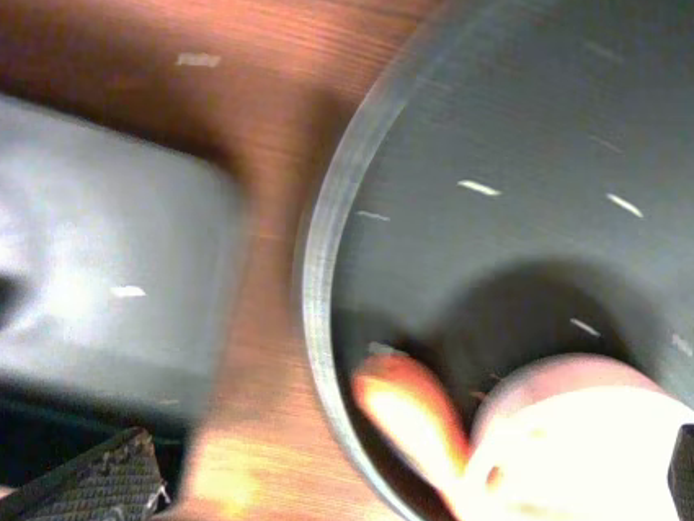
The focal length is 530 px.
the spot at (18, 317) z-depth = 10.8 inches
estimated depth of the spot at (280, 56) = 8.5 inches
the spot at (206, 20) depth estimate = 8.4 inches
